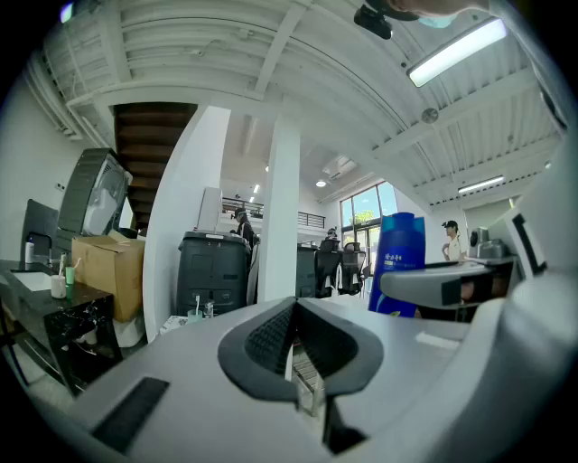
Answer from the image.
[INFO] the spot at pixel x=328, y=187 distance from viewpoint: 24 ft
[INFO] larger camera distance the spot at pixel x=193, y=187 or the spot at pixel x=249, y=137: the spot at pixel x=249, y=137
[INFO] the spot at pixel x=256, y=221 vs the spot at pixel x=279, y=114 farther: the spot at pixel x=256, y=221
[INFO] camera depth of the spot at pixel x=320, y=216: 26 ft
